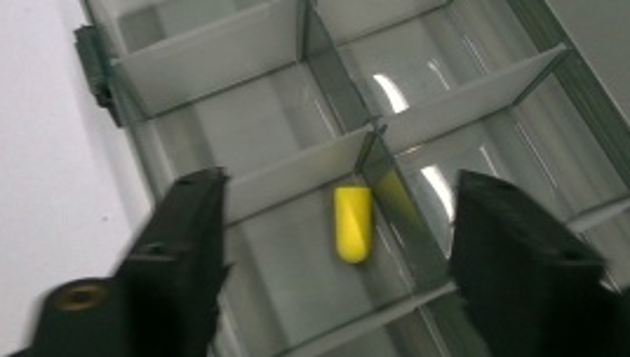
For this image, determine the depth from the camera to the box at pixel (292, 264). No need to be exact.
Around 17 cm
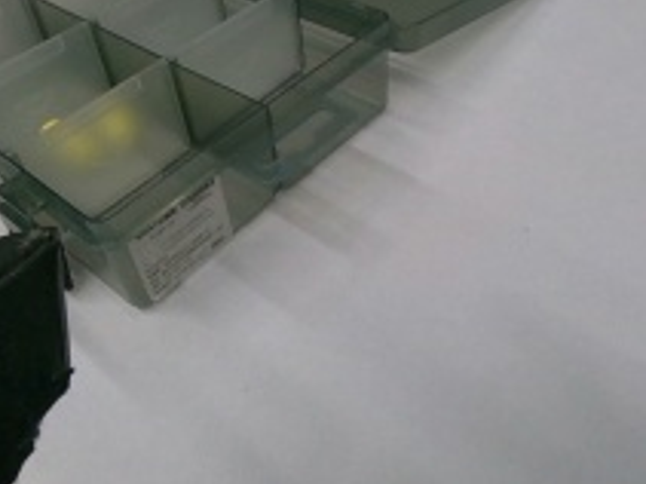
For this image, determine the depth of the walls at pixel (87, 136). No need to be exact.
Around 21 cm
